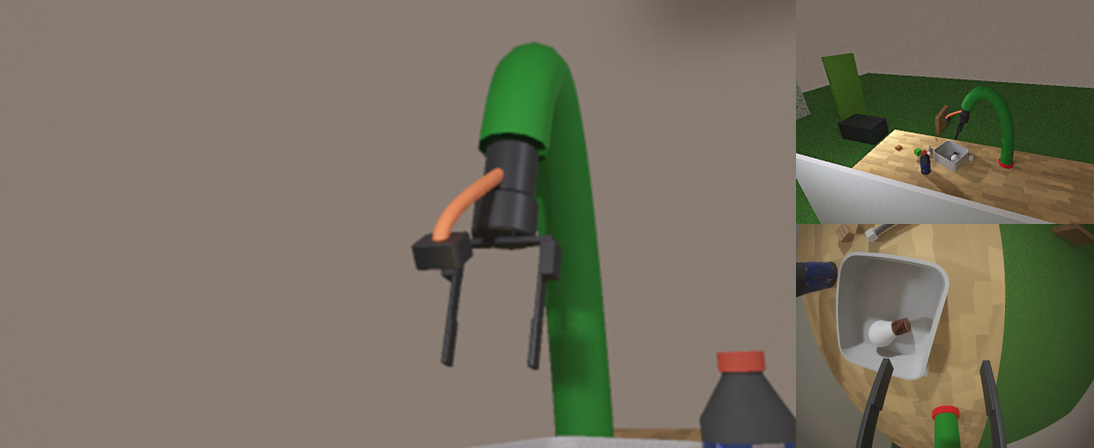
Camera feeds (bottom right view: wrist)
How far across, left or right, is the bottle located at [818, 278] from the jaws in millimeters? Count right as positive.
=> -213
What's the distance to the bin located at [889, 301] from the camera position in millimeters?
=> 212
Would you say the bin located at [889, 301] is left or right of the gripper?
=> left
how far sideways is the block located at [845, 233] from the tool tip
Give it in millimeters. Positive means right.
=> -176
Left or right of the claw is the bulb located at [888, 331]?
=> left
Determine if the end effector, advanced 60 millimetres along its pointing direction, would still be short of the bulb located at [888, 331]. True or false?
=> True.
